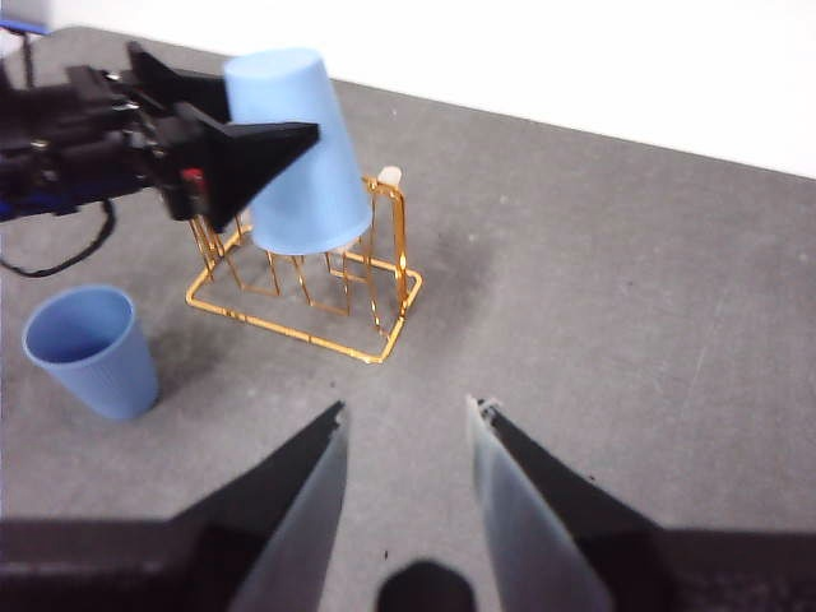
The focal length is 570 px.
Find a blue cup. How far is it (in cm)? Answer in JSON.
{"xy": [83, 337], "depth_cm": 50.0}
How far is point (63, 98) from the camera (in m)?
0.304
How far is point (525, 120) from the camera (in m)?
0.834
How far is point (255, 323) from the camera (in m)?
0.587
